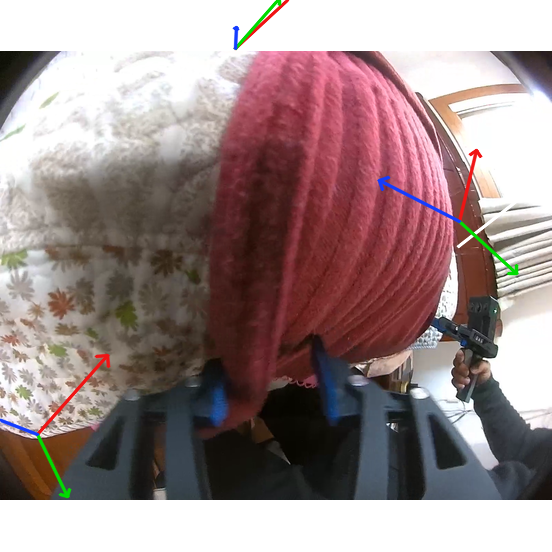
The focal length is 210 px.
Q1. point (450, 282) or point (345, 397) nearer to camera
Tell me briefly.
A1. Point (345, 397).

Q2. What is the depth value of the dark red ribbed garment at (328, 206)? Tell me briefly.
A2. About 7.1 centimeters.

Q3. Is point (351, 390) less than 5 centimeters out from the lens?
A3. No.

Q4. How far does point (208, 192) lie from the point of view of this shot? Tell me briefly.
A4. Around 6.7 centimeters.

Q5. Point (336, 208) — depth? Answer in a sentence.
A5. I'd say 7.4 centimeters.

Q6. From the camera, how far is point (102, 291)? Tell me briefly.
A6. 6.4 centimeters, roughly.

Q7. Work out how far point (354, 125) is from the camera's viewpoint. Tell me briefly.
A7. About 6.5 centimeters from the camera.

